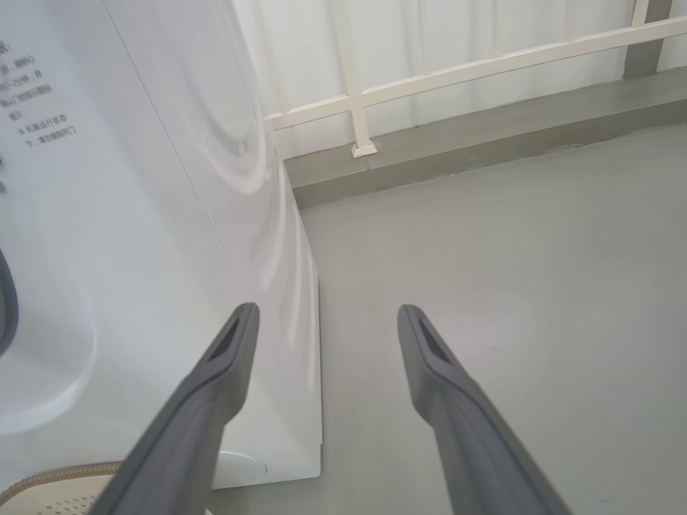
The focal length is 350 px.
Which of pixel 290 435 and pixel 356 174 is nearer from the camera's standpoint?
pixel 290 435

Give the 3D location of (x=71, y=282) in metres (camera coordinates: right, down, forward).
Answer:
(-0.196, 0.018, 0.236)

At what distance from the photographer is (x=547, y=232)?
2.519ft

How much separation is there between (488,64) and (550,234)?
0.591 meters

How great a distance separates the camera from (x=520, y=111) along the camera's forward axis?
1.157m

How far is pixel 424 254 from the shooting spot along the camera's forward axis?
796 mm

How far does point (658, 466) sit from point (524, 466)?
0.501 m

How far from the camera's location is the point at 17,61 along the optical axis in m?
0.153

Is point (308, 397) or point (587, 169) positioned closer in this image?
point (308, 397)

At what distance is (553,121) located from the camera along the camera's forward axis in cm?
105.0

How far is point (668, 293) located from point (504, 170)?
54.6 cm

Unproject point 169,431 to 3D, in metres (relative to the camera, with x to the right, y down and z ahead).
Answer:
(-0.033, 0.033, 0.061)

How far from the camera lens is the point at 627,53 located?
116.9cm

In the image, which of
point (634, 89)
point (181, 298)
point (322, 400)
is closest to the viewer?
point (181, 298)

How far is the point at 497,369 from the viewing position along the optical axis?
529 mm

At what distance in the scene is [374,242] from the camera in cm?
87.8

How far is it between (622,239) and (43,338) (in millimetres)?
907

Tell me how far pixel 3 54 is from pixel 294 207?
52.5 cm

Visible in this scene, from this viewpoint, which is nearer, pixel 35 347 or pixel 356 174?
pixel 35 347

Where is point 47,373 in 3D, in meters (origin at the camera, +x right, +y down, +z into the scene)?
(-0.278, 0.108, 0.298)

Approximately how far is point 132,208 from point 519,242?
74.5cm

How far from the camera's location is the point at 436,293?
0.689 metres

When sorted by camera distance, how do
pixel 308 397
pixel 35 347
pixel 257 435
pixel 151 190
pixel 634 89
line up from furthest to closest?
pixel 634 89
pixel 308 397
pixel 257 435
pixel 35 347
pixel 151 190
